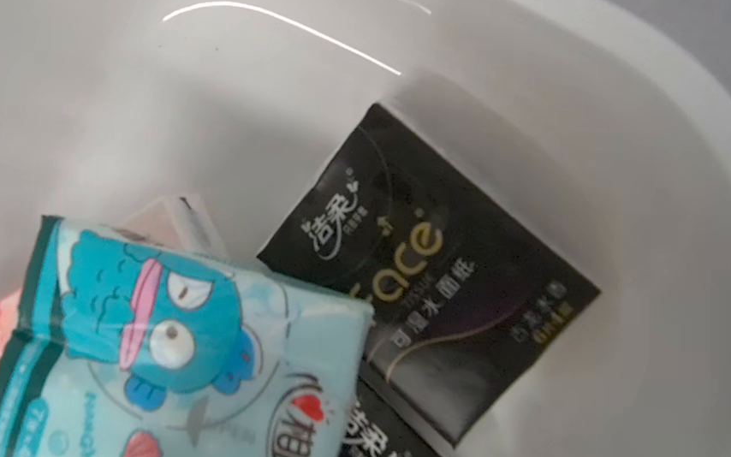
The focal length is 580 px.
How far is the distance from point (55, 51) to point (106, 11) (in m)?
0.019

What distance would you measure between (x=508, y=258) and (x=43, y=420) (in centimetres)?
10.0

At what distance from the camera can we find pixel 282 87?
153 millimetres

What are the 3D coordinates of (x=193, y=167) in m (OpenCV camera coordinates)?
(-0.050, -0.017, 0.159)

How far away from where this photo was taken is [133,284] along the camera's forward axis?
0.343ft

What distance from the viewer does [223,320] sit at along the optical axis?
0.345 ft

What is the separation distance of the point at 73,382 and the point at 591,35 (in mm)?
104

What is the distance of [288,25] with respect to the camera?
0.150 m

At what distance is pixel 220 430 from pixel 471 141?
89mm

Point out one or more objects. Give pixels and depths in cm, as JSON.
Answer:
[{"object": "teal packet", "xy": [176, 377], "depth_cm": 10.4}]

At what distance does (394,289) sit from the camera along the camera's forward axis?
0.136 meters

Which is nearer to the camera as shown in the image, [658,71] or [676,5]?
[658,71]

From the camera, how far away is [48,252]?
0.106 m

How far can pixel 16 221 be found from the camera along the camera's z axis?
149mm

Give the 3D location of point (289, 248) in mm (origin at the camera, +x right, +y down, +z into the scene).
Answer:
(-19, 4, 138)

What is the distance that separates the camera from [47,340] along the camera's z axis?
4.11 inches

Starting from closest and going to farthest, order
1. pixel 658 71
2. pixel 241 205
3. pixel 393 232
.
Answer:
1. pixel 658 71
2. pixel 393 232
3. pixel 241 205

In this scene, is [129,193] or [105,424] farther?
[129,193]
